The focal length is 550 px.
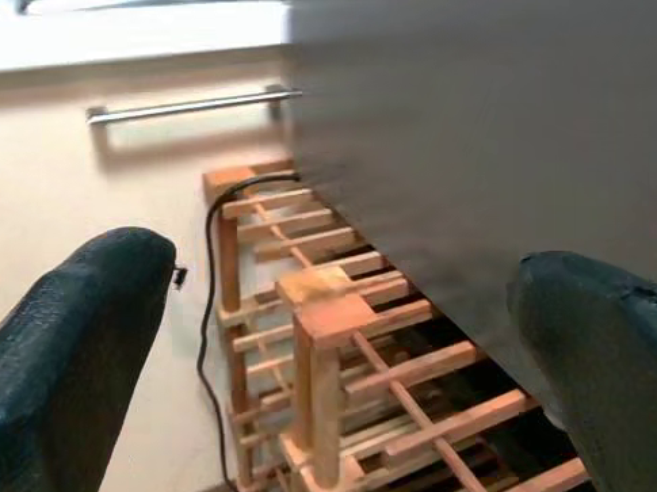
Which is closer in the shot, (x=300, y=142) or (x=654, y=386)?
(x=654, y=386)

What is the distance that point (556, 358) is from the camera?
94 millimetres

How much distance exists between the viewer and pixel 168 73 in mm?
484

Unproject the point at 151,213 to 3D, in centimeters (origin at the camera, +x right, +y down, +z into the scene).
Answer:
(-17.9, -3.3, 54.4)

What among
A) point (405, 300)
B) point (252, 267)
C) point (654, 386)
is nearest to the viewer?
point (654, 386)

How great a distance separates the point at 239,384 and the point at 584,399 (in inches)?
25.95

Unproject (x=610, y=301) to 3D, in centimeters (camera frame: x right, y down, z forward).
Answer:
(3.9, 0.8, 7.8)

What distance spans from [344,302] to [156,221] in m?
0.24

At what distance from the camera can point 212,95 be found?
514 mm

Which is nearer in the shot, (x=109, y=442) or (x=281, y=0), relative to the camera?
(x=109, y=442)

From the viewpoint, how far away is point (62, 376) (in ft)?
0.20

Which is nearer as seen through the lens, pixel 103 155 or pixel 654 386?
pixel 654 386

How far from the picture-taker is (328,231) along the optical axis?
0.55 meters

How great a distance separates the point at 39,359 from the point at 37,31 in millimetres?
458

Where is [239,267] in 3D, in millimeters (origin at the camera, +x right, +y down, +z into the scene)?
(-102, 24, 623)

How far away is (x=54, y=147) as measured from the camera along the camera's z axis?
0.47 meters

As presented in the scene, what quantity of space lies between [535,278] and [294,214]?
1.618 feet

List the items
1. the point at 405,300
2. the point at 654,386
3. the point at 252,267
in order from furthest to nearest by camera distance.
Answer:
1. the point at 252,267
2. the point at 405,300
3. the point at 654,386

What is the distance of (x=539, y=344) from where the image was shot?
9.8cm

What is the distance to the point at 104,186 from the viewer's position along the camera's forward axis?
509 millimetres

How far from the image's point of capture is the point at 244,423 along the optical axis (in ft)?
2.47

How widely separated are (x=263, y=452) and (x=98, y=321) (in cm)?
78.1

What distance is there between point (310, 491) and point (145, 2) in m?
0.48
